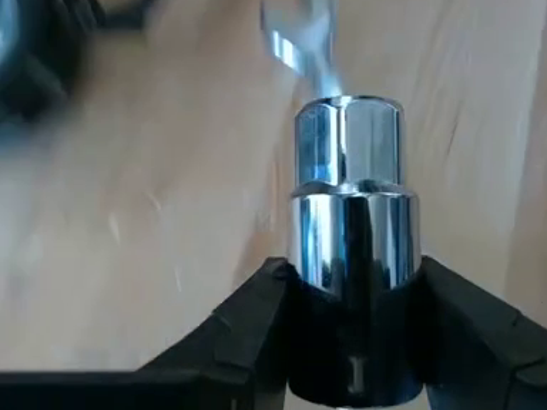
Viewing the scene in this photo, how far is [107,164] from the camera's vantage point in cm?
17.4

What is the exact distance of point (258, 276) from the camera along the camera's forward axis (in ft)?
0.31

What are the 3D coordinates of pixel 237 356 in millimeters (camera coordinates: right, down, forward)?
(-5, 20, 62)

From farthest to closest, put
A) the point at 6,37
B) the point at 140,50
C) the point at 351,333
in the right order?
the point at 140,50, the point at 6,37, the point at 351,333

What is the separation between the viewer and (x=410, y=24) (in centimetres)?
18.0

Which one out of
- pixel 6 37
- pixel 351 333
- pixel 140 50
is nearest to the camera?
pixel 351 333

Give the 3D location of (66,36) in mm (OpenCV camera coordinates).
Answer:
(-69, -57, 161)

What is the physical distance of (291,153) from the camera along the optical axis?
0.555 feet

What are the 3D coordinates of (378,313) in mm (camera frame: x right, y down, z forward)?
(18, 19, 79)

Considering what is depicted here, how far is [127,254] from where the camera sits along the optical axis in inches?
6.48

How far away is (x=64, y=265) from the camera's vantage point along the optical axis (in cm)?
16.6

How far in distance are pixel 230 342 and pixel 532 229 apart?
131mm

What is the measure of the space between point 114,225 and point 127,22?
8.4 centimetres

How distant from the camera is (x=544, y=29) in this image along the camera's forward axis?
0.573 feet

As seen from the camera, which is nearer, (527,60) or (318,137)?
(318,137)

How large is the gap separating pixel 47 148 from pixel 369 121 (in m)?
0.14

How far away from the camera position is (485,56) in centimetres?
17.4

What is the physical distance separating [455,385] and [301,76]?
0.13 metres

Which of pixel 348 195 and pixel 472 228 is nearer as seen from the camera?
pixel 348 195

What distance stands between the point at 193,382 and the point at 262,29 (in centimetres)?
17.0

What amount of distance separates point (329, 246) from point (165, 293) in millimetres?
93

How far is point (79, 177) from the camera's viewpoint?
17.4 centimetres
